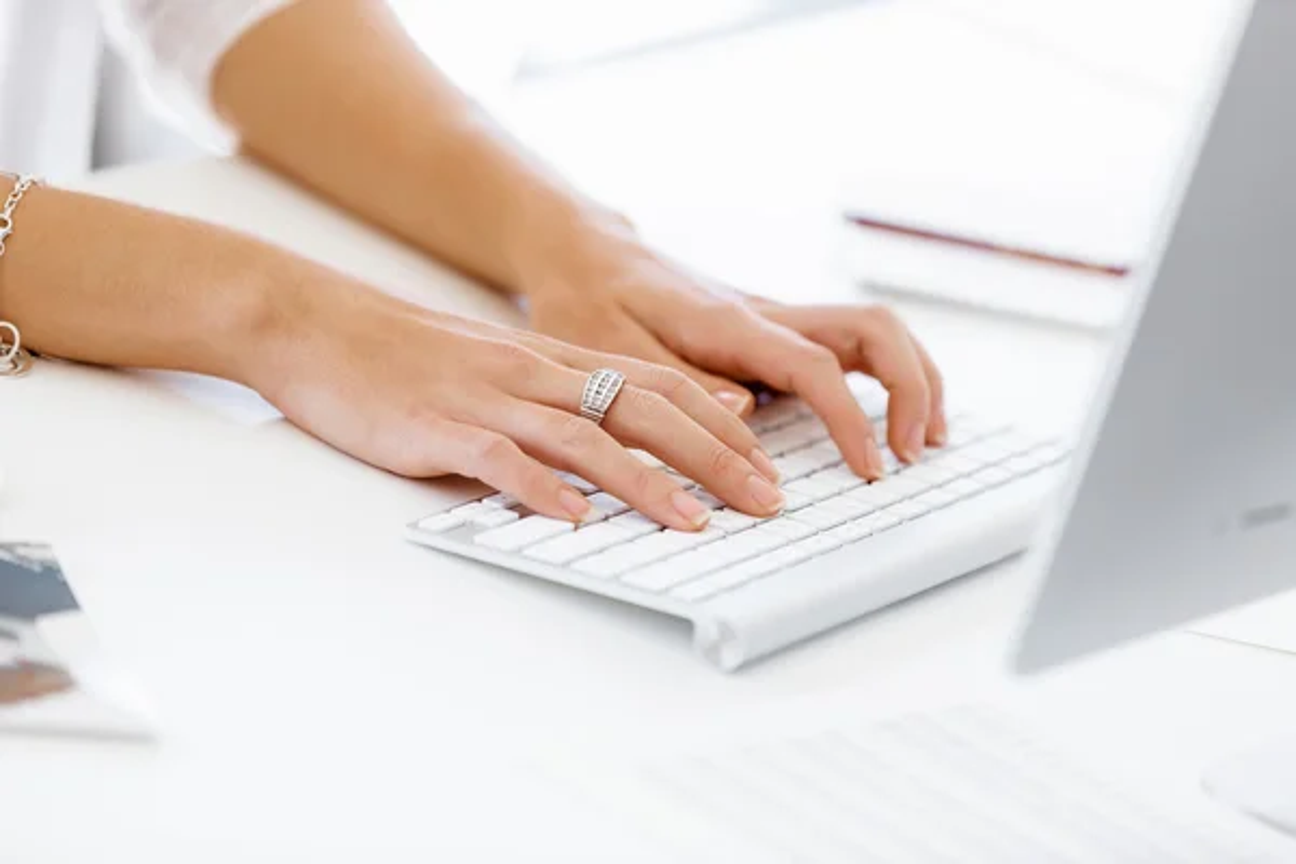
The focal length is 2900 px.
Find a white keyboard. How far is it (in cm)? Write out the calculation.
Location: (785, 549)
Edges: (422, 543), (1044, 497)
Size in pixels = √((1044 − 422)² + (543 − 497)²) = 624 px
Real size ≈ 20.4 cm
Distance from the camera = focal length × real size / size in pixels = 2900 × 20.4 / 624 = 94.8 cm
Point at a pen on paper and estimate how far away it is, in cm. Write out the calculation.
Location: (988, 245)
Edges: (847, 217), (1128, 273)
Size in pixels = √((1128 − 847)² + (273 − 217)²) = 287 px
Real size ≈ 12.0 cm
Distance from the camera = focal length × real size / size in pixels = 2900 × 12.0 / 287 = 121.3 cm
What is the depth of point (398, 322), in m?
1.035
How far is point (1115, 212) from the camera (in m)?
1.244
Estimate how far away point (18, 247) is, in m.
1.057
